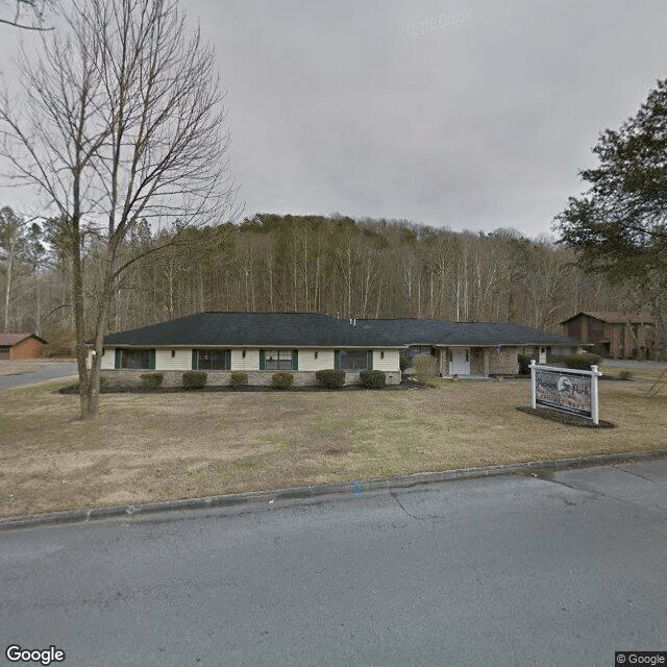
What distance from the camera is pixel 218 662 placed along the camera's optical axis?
2.17 metres

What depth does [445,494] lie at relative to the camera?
4.79 m

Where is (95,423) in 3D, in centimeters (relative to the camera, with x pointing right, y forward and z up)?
(-626, 892, -237)

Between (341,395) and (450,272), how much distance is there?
32454 millimetres

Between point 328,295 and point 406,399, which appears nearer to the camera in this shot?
point 406,399

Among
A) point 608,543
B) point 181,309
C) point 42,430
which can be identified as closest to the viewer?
point 608,543

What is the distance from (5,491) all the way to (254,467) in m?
3.37

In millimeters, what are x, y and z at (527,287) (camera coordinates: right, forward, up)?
(25324, 44188, 6042)

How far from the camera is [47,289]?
152ft

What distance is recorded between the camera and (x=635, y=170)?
1082 cm

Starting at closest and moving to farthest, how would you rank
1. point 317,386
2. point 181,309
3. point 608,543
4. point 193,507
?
point 608,543 < point 193,507 < point 317,386 < point 181,309

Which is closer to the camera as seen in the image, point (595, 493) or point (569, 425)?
point (595, 493)

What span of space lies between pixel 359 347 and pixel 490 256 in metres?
34.1

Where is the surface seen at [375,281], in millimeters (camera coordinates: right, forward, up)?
(4721, 37938, 5771)

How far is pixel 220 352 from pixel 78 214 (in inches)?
363

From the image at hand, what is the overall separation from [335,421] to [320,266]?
29.5 meters

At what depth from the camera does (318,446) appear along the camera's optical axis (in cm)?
687

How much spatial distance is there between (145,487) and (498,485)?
17.0 feet

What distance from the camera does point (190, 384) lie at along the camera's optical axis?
15.9 metres

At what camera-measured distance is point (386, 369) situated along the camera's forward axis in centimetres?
1756

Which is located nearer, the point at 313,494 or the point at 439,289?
the point at 313,494

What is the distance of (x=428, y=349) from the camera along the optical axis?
913 inches

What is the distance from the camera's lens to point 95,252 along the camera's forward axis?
32.2 ft
